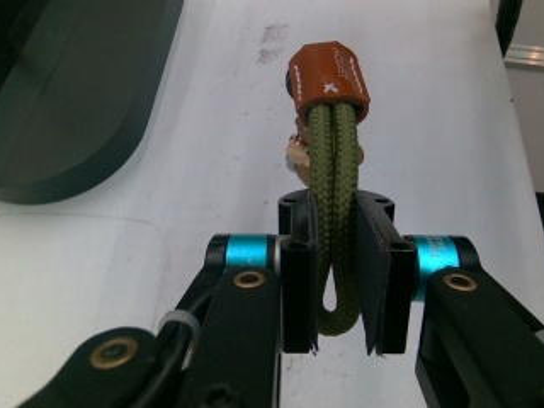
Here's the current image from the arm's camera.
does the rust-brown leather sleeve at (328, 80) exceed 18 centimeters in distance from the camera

no

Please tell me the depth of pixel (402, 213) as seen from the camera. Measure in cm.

26.0

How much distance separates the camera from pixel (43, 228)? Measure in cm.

27.5

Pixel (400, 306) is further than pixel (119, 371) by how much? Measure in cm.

2.1

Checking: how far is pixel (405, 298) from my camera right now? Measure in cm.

7.0

